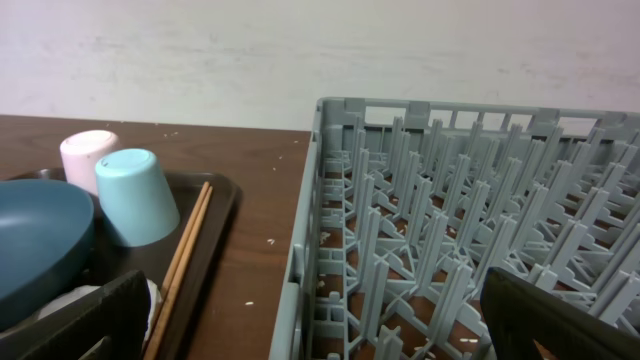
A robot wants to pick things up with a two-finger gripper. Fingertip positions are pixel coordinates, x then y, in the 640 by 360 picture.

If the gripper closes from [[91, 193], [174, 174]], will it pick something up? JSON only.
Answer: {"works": true}

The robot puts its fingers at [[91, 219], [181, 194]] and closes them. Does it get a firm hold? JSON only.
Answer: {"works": false, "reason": "slips"}

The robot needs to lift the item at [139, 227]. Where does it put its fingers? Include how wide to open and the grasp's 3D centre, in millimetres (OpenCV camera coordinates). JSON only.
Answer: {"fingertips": [[87, 201], [176, 178]], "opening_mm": 83, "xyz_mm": [-186, 11, 329]}

